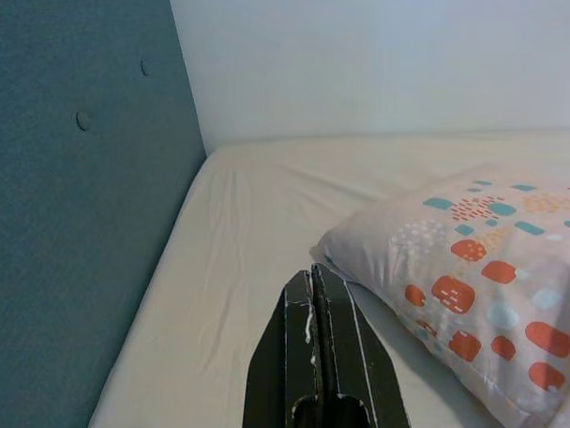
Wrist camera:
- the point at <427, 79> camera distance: 88.2 centimetres
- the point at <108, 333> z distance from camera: 47.7 centimetres
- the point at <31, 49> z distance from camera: 37.5 centimetres
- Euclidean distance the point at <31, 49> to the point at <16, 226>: 17.6 centimetres
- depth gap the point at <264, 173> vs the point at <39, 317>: 48.3 centimetres
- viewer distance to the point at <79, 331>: 41.9 centimetres
